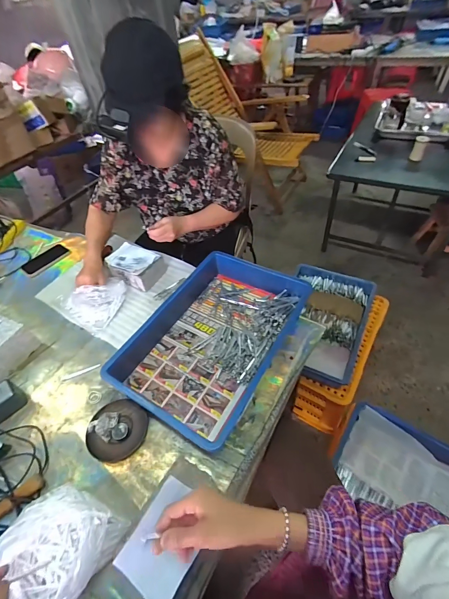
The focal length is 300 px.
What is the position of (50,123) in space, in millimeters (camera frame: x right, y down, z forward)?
(-784, -793, 1333)

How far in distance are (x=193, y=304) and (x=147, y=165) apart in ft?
1.41

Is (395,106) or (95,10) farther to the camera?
(395,106)

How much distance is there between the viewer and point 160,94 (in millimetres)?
668

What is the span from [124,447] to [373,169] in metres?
1.25

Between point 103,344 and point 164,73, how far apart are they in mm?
627

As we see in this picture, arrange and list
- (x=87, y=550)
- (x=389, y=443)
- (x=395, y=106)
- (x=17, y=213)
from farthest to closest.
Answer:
(x=17, y=213) → (x=395, y=106) → (x=389, y=443) → (x=87, y=550)

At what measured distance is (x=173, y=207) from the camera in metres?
0.90

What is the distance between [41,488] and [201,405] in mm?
311

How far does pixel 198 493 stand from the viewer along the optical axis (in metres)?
0.36

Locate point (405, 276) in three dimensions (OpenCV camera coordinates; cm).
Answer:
(82.5, -10.3, 134.9)

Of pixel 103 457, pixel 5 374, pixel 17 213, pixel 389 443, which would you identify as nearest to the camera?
pixel 103 457

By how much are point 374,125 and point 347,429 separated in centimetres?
126.9

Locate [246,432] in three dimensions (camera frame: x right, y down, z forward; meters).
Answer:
(0.041, 0.252, 0.558)

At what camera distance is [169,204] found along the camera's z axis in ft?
2.95

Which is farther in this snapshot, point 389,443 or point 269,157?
point 269,157

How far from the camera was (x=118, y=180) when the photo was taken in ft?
2.84

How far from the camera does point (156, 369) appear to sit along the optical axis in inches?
25.99

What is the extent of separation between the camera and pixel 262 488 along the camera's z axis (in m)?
0.59

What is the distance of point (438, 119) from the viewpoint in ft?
4.07

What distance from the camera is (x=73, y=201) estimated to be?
1.92m

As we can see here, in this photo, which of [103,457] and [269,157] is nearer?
[103,457]

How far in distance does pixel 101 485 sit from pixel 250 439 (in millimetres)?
278
